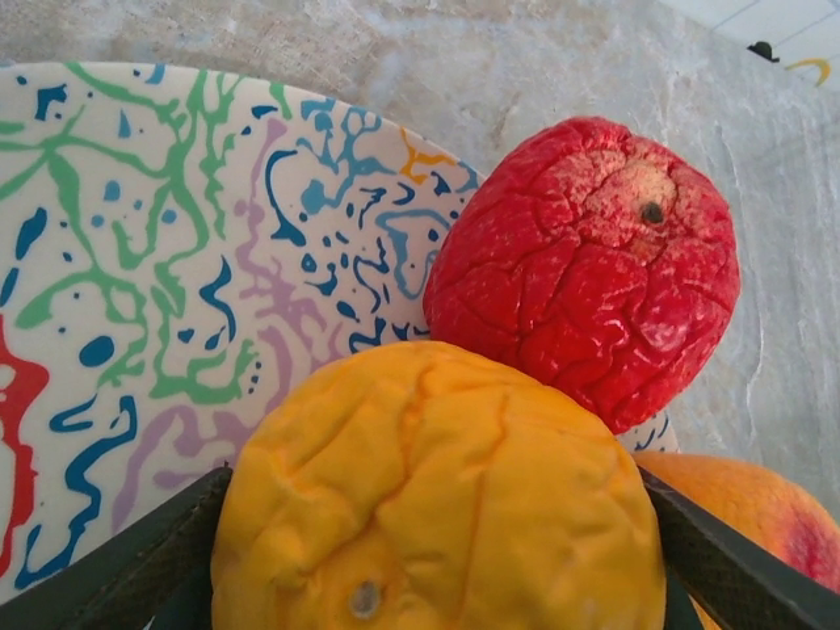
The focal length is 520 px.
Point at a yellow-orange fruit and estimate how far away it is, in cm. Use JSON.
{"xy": [440, 499], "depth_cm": 6.2}
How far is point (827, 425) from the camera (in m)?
0.27
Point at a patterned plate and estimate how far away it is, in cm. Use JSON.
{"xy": [158, 263], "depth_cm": 10.2}
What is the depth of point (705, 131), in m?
0.27
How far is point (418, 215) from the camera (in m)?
0.14
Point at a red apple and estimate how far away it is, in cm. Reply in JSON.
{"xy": [586, 269], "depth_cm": 8.8}
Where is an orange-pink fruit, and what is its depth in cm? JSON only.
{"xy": [768, 505], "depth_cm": 10.8}
